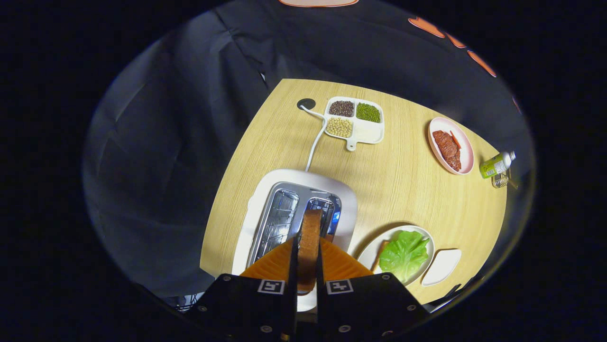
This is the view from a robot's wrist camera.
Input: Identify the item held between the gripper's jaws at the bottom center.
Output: A slice of bread
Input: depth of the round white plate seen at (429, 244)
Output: It's 9 inches away.
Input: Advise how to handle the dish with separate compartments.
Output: Keep it level when lifting so the contents don't spill or mix.
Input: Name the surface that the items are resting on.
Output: A light wooden table
